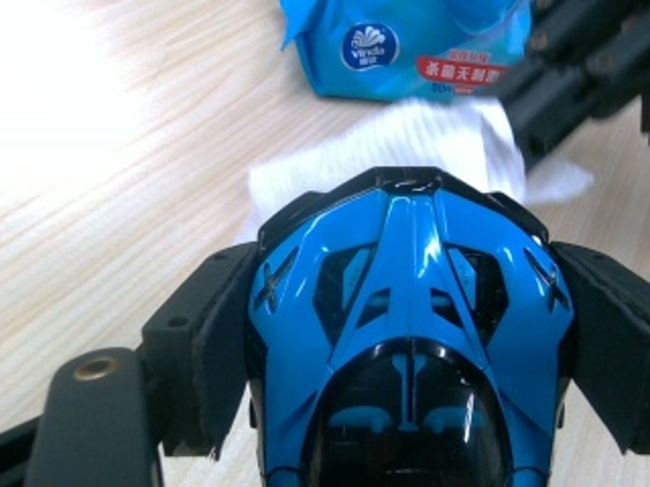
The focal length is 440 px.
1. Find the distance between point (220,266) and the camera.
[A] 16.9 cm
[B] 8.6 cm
B
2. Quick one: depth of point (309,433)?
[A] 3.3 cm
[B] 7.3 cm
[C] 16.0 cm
B
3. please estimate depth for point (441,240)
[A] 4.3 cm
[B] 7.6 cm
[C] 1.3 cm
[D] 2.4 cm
B
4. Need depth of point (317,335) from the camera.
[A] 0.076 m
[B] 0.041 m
A
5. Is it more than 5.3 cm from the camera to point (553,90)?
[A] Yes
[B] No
A
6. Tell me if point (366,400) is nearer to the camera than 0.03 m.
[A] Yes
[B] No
B
